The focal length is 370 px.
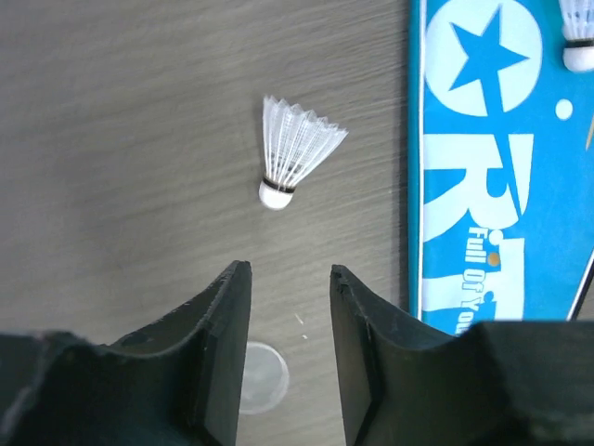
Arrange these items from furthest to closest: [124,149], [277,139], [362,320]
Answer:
[124,149]
[277,139]
[362,320]

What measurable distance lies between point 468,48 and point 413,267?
17.7 centimetres

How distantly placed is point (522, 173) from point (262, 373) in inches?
11.14

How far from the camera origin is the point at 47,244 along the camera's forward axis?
0.935ft

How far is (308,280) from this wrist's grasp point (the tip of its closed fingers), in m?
0.168

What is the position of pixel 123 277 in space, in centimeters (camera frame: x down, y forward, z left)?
(4.3, 29.6, 14.2)

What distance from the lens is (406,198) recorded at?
31.3 centimetres

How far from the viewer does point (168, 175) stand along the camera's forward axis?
28.8cm

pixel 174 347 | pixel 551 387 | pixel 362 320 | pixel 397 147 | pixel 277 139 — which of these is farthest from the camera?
pixel 397 147

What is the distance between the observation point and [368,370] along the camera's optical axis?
0.076 meters

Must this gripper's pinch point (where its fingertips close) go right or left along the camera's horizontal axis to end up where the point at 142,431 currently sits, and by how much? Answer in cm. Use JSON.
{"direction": "left", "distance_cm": 1.9}

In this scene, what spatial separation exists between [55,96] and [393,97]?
26.2cm

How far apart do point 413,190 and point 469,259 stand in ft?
0.256

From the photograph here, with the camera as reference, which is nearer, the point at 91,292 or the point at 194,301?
the point at 194,301

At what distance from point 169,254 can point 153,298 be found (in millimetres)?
40

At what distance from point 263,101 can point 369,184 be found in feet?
0.361

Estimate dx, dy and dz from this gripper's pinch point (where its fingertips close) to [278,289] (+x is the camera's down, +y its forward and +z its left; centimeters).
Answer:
(3.7, 16.3, 1.3)

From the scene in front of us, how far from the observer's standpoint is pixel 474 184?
0.300 metres

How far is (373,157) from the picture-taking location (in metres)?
0.304

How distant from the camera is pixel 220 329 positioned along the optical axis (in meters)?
0.086

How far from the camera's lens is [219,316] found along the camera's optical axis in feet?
0.295

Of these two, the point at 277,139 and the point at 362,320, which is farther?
the point at 277,139

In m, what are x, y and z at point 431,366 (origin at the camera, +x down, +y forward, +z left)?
(0.018, 0.047, -0.017)

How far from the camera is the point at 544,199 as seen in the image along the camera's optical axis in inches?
12.21

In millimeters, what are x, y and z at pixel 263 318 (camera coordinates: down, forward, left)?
(80, 315, 30)

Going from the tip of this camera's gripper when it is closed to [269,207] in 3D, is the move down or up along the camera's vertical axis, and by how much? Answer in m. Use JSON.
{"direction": "up", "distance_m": 0.032}

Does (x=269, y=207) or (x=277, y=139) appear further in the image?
(x=269, y=207)
